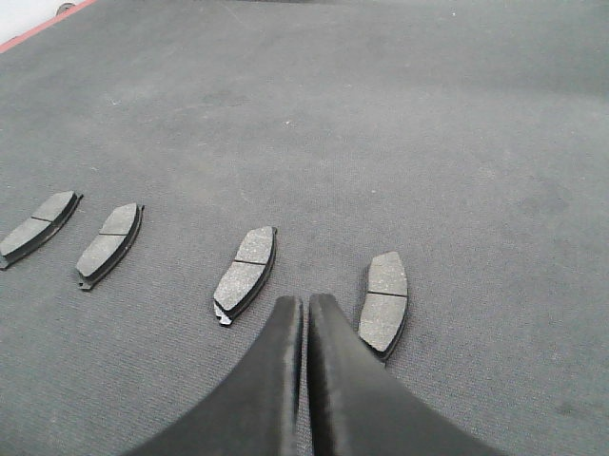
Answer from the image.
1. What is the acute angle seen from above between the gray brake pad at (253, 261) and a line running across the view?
about 72°
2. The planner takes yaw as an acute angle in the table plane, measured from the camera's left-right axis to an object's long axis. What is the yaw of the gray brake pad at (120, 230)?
about 77°
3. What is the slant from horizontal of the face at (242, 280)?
about 4°
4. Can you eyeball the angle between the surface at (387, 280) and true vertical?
about 88°
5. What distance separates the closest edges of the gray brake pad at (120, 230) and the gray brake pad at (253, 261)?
about 12 centimetres
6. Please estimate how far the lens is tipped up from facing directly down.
about 46°
